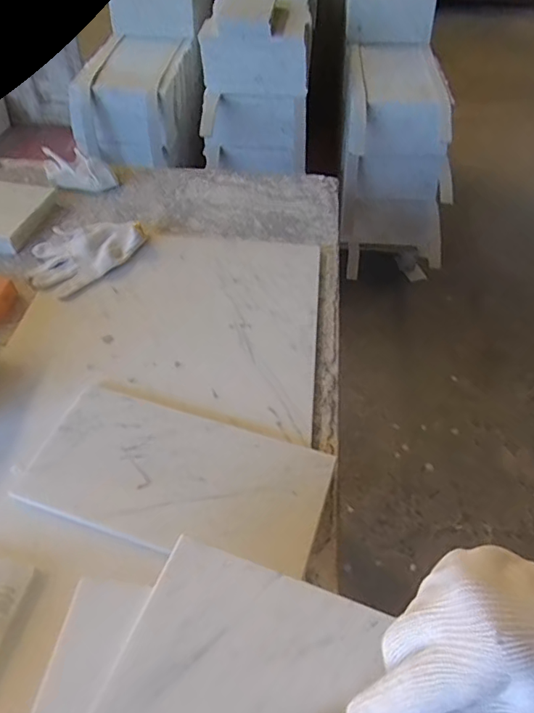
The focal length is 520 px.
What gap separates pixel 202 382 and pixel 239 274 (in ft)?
0.683

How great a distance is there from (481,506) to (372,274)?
890 mm

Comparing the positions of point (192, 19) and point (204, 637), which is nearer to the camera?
point (204, 637)

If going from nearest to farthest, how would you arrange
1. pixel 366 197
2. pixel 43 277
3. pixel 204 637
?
pixel 204 637 → pixel 43 277 → pixel 366 197

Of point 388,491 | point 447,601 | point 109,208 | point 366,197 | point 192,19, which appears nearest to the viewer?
point 447,601

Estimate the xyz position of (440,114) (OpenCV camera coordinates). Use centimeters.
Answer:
(55.0, -76.9, 164.6)

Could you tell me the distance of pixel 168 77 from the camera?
66.80 inches

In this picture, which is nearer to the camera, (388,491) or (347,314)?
(388,491)

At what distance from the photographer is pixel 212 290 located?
2.456 ft

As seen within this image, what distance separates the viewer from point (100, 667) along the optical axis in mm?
296

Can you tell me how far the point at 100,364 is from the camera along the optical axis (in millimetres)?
649

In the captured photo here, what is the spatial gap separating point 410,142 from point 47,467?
1520 millimetres

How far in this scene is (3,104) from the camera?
227.9 cm

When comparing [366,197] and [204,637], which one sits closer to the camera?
[204,637]

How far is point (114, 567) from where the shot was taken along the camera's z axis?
18.48 inches

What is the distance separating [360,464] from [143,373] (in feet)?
3.239

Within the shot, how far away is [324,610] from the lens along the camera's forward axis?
0.322 m

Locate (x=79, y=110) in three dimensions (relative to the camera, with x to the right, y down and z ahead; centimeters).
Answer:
(-58.4, -76.4, 161.2)

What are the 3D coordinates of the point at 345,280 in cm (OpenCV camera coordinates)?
(28.6, -27.5, 188.0)

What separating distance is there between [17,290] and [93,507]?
1.249 ft

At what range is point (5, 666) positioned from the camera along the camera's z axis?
419 millimetres

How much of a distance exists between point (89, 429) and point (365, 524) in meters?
0.981

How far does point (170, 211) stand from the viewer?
0.907 m
